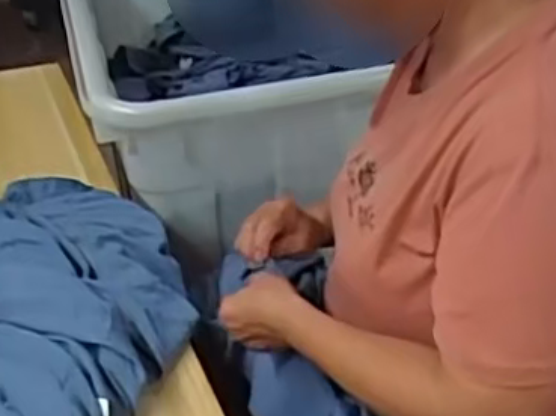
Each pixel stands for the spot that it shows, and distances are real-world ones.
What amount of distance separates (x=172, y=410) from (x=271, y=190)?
0.503 m

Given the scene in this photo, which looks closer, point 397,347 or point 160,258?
point 397,347

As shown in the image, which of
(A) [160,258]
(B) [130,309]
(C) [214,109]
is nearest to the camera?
(B) [130,309]

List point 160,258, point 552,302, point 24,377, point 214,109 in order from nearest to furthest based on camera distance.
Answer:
1. point 552,302
2. point 24,377
3. point 160,258
4. point 214,109

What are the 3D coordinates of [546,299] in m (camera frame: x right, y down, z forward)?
(0.192, 0.066, 0.659)

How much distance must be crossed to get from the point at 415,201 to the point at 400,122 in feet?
0.319

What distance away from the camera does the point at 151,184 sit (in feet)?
3.901

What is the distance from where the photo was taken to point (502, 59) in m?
0.710

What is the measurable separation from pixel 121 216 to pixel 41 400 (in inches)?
11.89

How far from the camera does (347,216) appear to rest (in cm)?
86.2

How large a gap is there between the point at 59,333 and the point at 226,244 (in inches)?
19.76

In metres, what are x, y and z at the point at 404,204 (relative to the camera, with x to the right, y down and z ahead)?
(0.103, -0.003, 0.753)

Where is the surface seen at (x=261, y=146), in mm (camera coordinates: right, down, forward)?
(-21, -76, 1155)

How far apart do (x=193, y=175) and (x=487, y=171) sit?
0.579 m

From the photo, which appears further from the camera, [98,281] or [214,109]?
[214,109]

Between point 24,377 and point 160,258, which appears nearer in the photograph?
point 24,377

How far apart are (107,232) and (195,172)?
0.261 m

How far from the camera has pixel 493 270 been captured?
26.22 inches

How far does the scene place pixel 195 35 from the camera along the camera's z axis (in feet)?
5.533

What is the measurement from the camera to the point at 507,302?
0.665 metres

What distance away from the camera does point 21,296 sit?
812 mm

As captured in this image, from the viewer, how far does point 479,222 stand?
66.5 cm

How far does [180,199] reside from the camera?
1208mm
